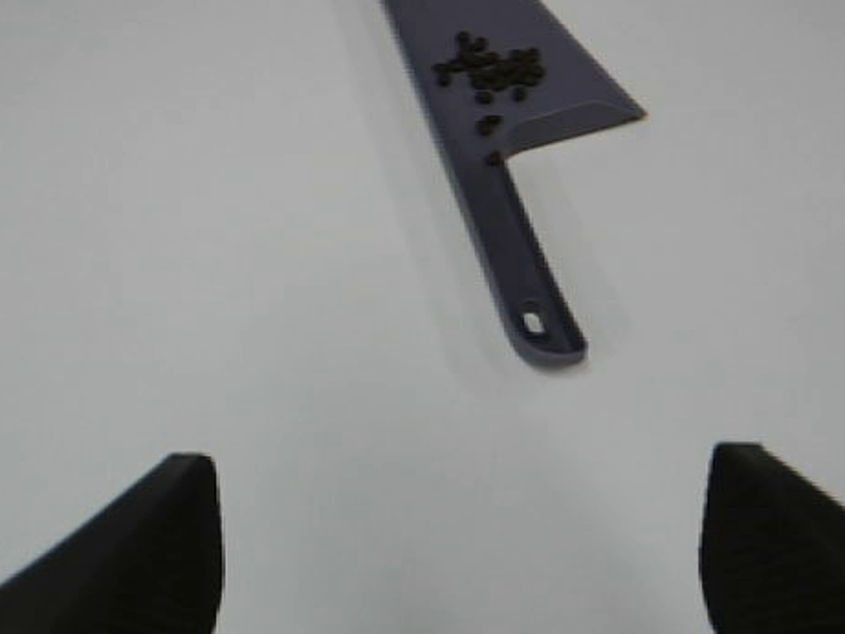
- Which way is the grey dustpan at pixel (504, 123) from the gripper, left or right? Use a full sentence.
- The lateral correction needed for the grey dustpan at pixel (504, 123) is to the right.
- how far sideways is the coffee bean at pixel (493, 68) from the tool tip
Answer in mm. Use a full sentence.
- The lateral shift required before the jaws line up with the coffee bean at pixel (493, 68) is 27 millimetres to the right.
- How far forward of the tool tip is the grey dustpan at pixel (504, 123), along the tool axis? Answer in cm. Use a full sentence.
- The approach-axis offset between the TCP and the grey dustpan at pixel (504, 123) is 38.7 centimetres.
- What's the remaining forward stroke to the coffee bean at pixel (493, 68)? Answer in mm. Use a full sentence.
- Ignoring sideways offset, the coffee bean at pixel (493, 68) is ahead of the fingertips along the gripper's pointing direction by 415 millimetres.
